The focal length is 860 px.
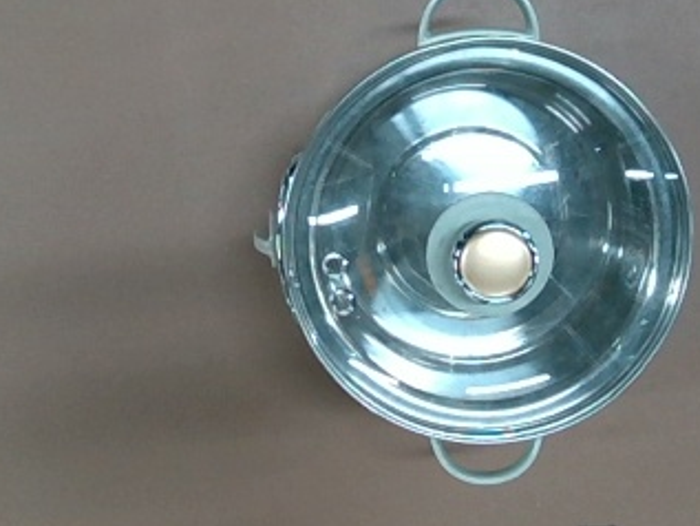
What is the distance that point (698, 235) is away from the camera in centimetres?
62.0

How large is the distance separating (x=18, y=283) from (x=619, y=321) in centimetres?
43.5

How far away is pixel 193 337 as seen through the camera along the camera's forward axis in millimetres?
652

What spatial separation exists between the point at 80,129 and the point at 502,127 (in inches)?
12.03

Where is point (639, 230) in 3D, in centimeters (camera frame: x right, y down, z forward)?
(18.1, -2.0, 52.7)

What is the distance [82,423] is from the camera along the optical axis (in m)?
0.67

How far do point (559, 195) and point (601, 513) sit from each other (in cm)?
25.9

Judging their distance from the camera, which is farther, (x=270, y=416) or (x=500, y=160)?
(x=270, y=416)

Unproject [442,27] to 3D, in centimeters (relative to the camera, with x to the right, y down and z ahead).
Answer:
(6.7, -16.9, 60.4)

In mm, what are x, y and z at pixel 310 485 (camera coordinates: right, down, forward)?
(-30, 171, 668)

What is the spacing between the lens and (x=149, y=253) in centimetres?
64.3

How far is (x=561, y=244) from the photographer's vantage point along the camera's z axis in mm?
574

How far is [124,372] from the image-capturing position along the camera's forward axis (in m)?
0.66

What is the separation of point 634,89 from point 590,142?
0.327ft

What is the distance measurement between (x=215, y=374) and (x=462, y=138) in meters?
0.26

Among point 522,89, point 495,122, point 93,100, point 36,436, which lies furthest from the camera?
point 36,436

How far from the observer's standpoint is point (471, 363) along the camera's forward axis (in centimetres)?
57.6

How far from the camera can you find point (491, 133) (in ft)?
1.89

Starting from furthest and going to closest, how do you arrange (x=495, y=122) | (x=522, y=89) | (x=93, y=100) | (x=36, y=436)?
(x=36, y=436) → (x=93, y=100) → (x=495, y=122) → (x=522, y=89)

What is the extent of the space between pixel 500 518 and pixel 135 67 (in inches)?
17.21

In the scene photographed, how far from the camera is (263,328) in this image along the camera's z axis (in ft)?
2.13

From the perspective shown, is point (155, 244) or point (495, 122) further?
point (155, 244)

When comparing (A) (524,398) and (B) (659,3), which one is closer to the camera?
(A) (524,398)
